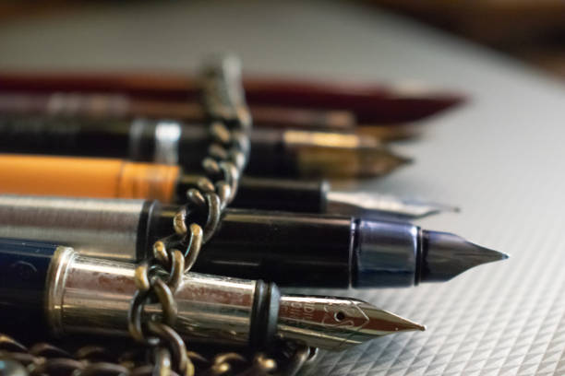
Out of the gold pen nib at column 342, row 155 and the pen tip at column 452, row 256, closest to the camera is the pen tip.
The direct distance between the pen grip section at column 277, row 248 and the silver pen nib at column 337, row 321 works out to 14 millimeters.
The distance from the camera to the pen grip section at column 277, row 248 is 134 millimeters.
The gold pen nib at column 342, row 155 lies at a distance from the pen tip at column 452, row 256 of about 46 millimeters.
